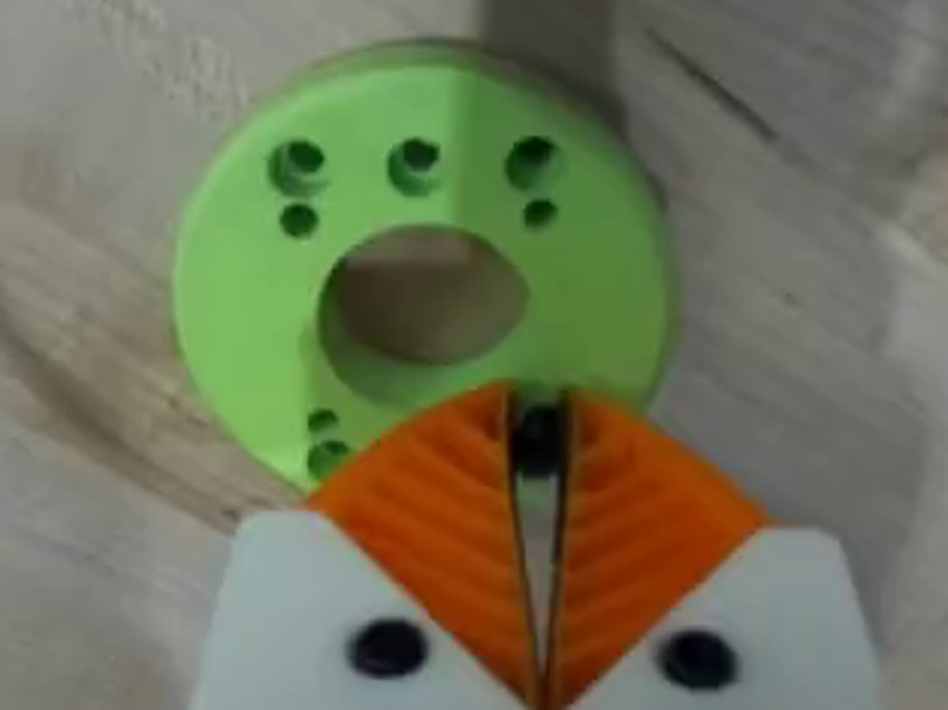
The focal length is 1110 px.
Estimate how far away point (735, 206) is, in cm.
20.4
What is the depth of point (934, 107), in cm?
19.5
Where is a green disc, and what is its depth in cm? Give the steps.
Location: (412, 137)
Endpoints: (172, 308), (650, 193)
Apparent size = √((650 − 172)² + (308 − 193)²) = 492 px
True size ≈ 8.4 cm
Distance from the camera = focal length × true size / apparent size = 1110 × 8.4 / 492 = 19.0 cm
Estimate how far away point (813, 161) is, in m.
0.200
